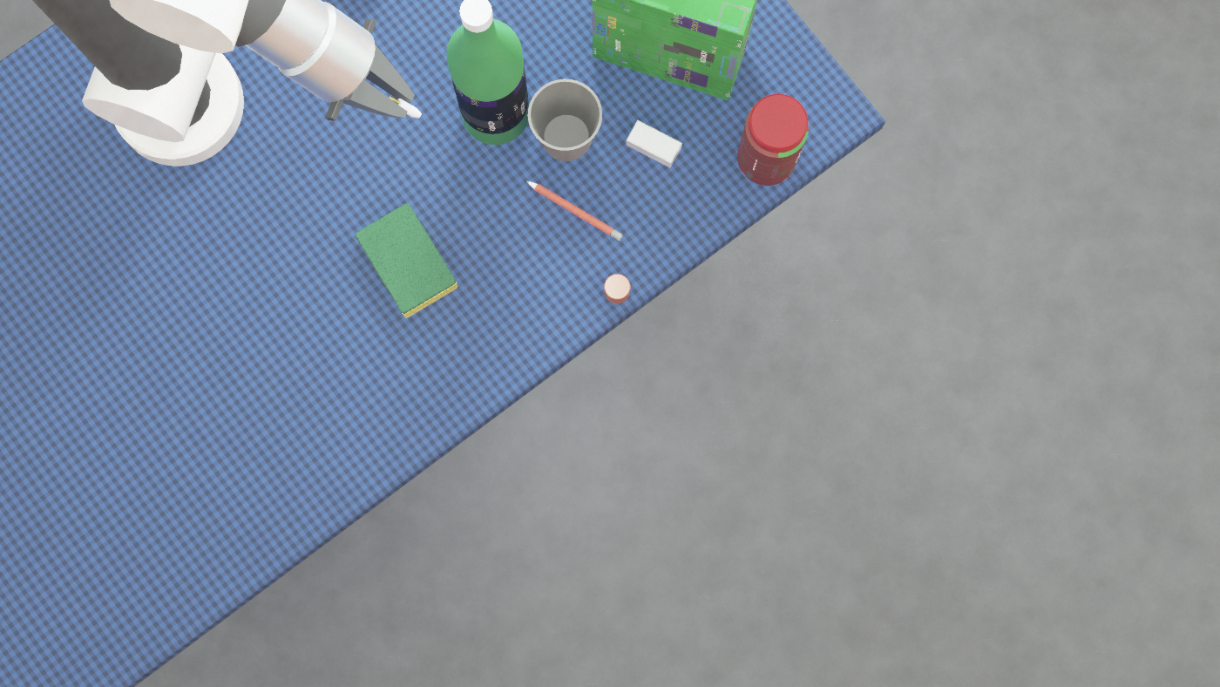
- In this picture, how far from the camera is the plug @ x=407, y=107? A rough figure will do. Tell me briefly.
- Around 1.6 m.
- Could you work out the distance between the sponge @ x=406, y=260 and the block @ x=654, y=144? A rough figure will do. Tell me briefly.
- Just about 0.3 m.
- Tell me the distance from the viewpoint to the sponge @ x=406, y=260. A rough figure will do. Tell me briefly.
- Roughly 1.8 m.
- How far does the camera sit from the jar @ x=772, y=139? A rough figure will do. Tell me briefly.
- 1.7 m or so.
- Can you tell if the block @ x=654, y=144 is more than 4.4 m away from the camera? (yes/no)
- No.
